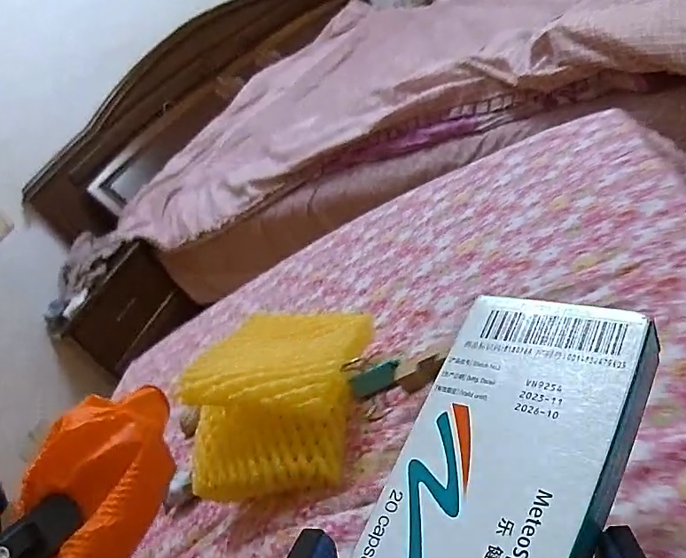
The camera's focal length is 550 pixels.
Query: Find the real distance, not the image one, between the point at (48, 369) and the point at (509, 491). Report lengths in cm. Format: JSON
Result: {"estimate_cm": 216}
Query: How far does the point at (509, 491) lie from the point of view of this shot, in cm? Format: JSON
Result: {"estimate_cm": 10}
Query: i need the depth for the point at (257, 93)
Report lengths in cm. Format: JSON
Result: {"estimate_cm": 214}
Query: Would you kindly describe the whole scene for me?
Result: This is a tilted view of a bedroom, with a dark wooden headboard and pink bedding in the background. In front is a surface covered in a pink patterned cloth, holding yellow foam netting and a few small items. A medicine carton is close to the camera at the lower right, and something bright orange is at the lower left.
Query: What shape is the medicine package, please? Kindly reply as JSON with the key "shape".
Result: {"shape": "rectangular box"}
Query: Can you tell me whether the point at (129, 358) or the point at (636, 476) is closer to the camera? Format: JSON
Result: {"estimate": "point at (636, 476)"}
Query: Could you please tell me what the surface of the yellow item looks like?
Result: It has an open, net-like mesh texture.
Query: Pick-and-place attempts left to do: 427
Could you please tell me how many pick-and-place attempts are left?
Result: 427 attempts
